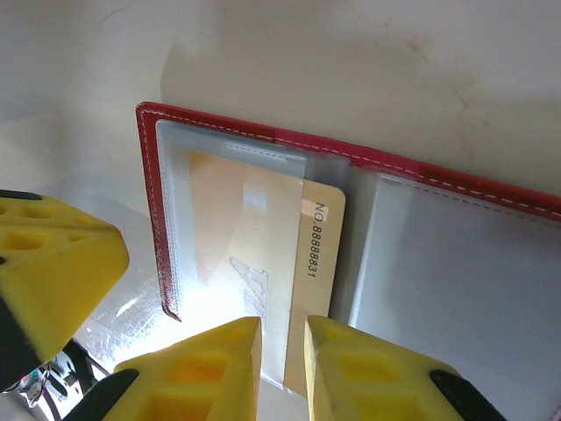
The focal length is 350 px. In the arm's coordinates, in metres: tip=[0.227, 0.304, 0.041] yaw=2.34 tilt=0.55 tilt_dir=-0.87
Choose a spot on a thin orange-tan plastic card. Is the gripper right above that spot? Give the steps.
Thin orange-tan plastic card: at (255, 246)
Going straight down, the gripper lands at: (317, 293)
Offset right in the image: about -0.024 m
Offset up in the image: about 0.010 m
Image right, in the arm's axes = (cos(yaw), sin(yaw)) = (cos(2.34), sin(2.34)) = (-0.696, 0.718)
Image up, in the arm's axes = (-sin(yaw), cos(yaw)) = (-0.718, -0.696)
Move = offset right * image right + offset up * image up = -0.024 * (-0.696, 0.718) + 0.010 * (-0.718, -0.696) = (0.010, -0.024) m
New position = tip + move = (0.227, 0.304) + (0.010, -0.024) = (0.237, 0.280) m
Length of the move = sqrt(0.010^2 + (-0.024)^2) = 0.026 m
Lined up (within 0.02 m)? 0.026 >= 0.02, so no
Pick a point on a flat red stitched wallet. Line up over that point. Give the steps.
Flat red stitched wallet: at (210, 123)
Going straight down, the gripper lands at: (317, 293)
Offset right in the image: about -0.044 m
Offset up in the image: about 0.048 m
Image right, in the arm's axes = (cos(yaw), sin(yaw)) = (cos(2.34), sin(2.34)) = (-0.696, 0.718)
Image up, in the arm's axes = (-sin(yaw), cos(yaw)) = (-0.718, -0.696)
Move = offset right * image right + offset up * image up = -0.044 * (-0.696, 0.718) + 0.048 * (-0.718, -0.696) = (-0.004, -0.065) m
New position = tip + move = (0.227, 0.304) + (-0.004, -0.065) = (0.223, 0.239) m
Length of the move = sqrt((-0.004)^2 + (-0.065)^2) = 0.065 m
Already lined up (within 0.02 m)? 0.065 >= 0.02, so no
